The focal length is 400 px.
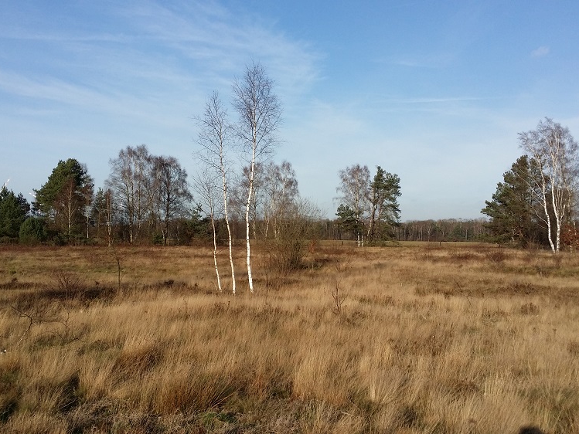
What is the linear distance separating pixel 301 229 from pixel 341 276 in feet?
12.4

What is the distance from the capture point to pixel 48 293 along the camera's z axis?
38.4 ft

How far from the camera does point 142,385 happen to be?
13.7ft

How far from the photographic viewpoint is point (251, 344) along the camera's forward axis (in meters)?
6.11

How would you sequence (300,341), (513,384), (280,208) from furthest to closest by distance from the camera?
(280,208), (300,341), (513,384)

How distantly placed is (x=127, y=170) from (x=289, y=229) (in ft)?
110

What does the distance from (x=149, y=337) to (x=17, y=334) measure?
2.38m

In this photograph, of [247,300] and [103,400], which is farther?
[247,300]

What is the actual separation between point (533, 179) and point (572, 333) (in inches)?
1204

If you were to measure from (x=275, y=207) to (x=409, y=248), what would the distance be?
27.8 metres

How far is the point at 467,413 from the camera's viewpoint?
3.83 meters

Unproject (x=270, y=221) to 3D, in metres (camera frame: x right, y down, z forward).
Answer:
(-1.15, 0.25, 23.67)

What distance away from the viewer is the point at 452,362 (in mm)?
5530

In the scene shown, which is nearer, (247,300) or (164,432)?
(164,432)

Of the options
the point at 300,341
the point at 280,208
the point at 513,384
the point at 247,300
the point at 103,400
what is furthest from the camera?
the point at 280,208

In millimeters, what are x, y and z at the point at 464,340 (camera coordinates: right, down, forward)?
(2903, 2057, 6751)

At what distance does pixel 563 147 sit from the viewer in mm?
30120

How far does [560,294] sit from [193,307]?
1148 cm

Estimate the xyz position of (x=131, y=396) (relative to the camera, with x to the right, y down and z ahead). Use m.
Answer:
(-1.59, 1.81, 4.06)

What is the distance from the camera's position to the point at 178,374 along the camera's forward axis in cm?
440

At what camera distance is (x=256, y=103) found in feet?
46.1

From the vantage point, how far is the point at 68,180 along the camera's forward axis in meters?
45.1

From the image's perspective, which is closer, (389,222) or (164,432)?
(164,432)
